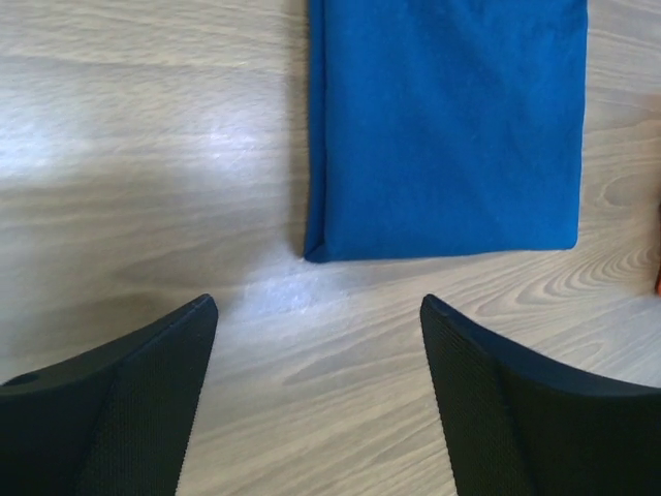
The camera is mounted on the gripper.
What's the length of the vector from the spot at pixel (497, 266) to the tee @ (444, 124)? (Unit: m)
0.116 m
What is the distance between the camera and the spot at pixel (438, 78)? (Unit: m)
0.212 m
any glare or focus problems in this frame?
The image is a bit soft, with some light reflections on the left side of the surface.
Which has more distance from the camera: the spot at pixel (234, 379) or the spot at pixel (380, 352)?
the spot at pixel (380, 352)
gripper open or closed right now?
The gripper is open, with a wide gap between the two dark fingers.
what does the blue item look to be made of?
Soft fabric
